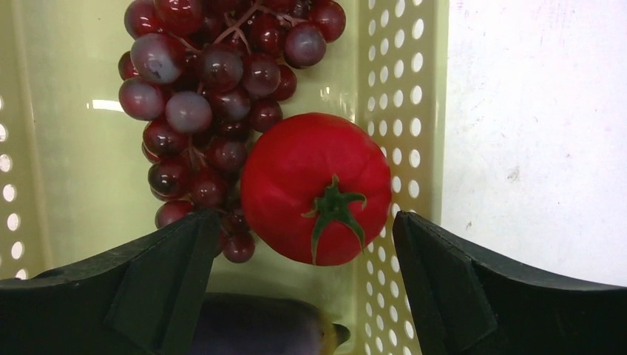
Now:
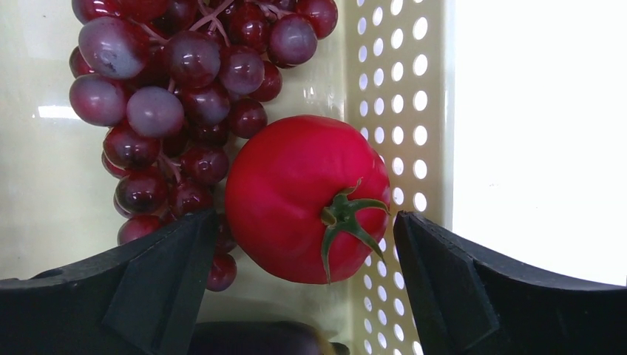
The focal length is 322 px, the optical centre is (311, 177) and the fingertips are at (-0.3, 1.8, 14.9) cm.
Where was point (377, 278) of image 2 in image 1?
[377, 263]
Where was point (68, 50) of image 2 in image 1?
[118, 54]
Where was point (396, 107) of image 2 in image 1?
[397, 101]
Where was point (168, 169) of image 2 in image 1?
[196, 158]
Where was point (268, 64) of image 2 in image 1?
[283, 68]
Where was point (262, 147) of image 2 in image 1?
[271, 142]
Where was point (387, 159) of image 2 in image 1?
[388, 150]
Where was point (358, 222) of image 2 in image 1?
[350, 212]
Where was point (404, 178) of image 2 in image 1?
[401, 167]
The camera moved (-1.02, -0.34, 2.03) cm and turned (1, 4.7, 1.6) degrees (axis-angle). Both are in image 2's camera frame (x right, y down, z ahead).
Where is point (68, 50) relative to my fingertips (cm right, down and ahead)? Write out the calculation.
In image 1: (118, 54)
Lens distortion: small
With the camera's turn undone = (118, 54) rotated by (-1, -4.7, -1.6) degrees = (78, 60)
Disparity in x = 78 − 68 = 10 px
Pixels from centre = 78 − 311 = -233 px
Depth = (focal length × move right − pixels from centre × move ahead) / disparity = (322 × (-1.02) − (-233) × 2.03) / 10 = (-328.44 − (-472.99)) / 10 = 144.55 / 10 = 14.5 cm
Right of the camera ≈ -11.1 cm
Down from the camera ≈ -5.8 cm
From the fingertips = (right, down, depth) − fingertips = (-11.1, -5.8, 14.5) − (-0.3, 1.8, 14.9) = (-10.8, -7.6, -0.4) cm
Would the fingertips close on that exact spot? no
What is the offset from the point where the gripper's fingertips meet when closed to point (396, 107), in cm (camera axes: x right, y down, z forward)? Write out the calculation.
In image 1: (397, 101)
Lens distortion: small
With the camera's turn undone = (397, 101) rotated by (-1, -4.7, -1.6) degrees = (367, 106)
Disparity in x = 367 − 396 = -29 px
Pixels from centre = 367 − 311 = 56 px
Depth = (focal length × move right − pixels from centre × move ahead) / disparity = (322 × (-1.02) − 56 × 2.03) / (-29) = (-328.44 − 113.68) / (-29) = -442.12 / (-29) = 15.2 cm
Right of the camera = (x − centre x) × depth / focal length = (396 − 311) × 15.2 / 322 = 4.0 cm
Down from the camera = (y − centre y) × depth / focal length = (107 − 177) × 15.2 / 322 = -3.3 cm
From the fingertips = (right, down, depth) − fingertips = (4.0, -3.3, 15.2) − (-0.3, 1.8, 14.9) = (4.3, -5.1, 0.3) cm
Would the fingertips close on that exact spot? no
